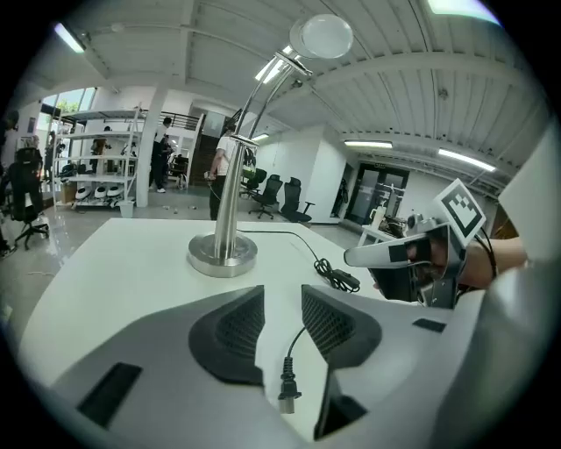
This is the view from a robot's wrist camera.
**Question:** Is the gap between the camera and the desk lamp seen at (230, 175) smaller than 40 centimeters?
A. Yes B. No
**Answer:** A. Yes

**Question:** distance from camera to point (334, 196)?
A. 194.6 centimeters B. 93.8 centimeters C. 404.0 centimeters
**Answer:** C. 404.0 centimeters

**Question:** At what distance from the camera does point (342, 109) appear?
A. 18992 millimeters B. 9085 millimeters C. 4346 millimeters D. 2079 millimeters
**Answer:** D. 2079 millimeters

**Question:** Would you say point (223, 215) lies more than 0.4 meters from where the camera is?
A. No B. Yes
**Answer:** A. No

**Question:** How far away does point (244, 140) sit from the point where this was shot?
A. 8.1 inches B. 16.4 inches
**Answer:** A. 8.1 inches

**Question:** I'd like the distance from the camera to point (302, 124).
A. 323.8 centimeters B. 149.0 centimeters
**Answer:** A. 323.8 centimeters

